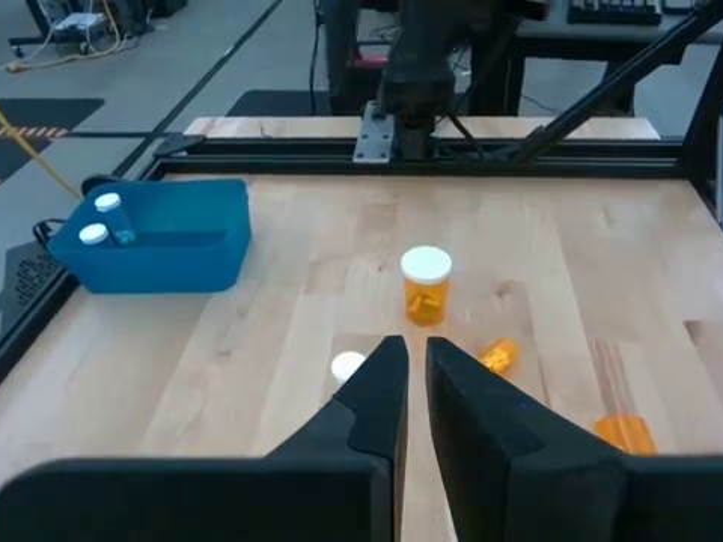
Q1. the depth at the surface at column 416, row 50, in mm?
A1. 557 millimeters

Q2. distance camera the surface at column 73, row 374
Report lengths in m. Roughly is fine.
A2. 0.45 meters

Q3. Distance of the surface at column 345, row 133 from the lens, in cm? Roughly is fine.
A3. 75 centimeters

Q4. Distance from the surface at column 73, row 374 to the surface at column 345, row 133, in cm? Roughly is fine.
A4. 49 centimeters

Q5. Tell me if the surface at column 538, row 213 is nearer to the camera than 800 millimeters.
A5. yes

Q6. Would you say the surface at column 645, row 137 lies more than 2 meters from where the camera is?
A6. no

